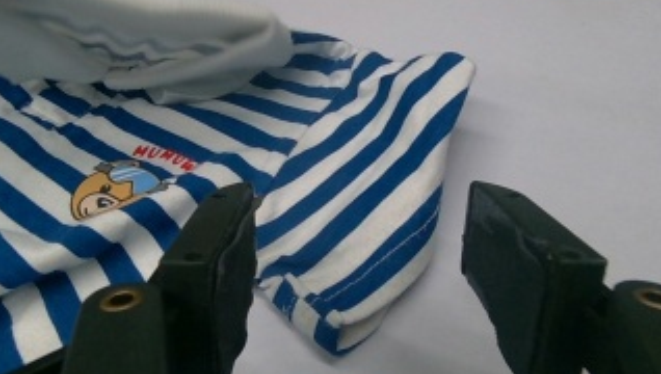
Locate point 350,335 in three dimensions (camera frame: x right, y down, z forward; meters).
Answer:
(0.005, 0.040, 0.123)

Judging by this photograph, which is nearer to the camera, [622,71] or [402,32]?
[622,71]

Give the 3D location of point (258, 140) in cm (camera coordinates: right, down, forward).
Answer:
(-2.9, -1.9, 18.2)

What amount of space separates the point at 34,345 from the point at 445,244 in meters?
0.124

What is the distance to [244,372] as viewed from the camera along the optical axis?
0.387 feet

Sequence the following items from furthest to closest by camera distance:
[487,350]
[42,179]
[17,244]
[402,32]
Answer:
[402,32], [42,179], [17,244], [487,350]

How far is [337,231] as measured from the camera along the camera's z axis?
14.5cm

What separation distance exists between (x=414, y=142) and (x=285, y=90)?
2.78 inches

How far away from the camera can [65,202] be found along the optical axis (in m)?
0.161

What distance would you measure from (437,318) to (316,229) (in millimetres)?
46

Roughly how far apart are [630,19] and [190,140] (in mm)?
237

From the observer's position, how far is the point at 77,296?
5.30 inches

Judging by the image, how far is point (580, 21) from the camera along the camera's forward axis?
24.4 cm

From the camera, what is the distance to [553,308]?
0.213 ft

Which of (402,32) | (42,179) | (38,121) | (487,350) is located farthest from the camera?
(402,32)

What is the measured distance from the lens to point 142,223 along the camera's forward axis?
14.6 cm

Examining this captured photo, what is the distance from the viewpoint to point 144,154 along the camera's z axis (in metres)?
0.178

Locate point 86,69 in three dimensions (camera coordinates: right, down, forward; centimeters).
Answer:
(-10.8, -5.2, 19.7)

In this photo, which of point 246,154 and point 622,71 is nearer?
point 246,154

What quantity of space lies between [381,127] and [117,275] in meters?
0.104

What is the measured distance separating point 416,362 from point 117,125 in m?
0.153

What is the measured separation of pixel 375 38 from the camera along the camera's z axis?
0.238 m

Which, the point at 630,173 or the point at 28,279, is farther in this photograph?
the point at 630,173
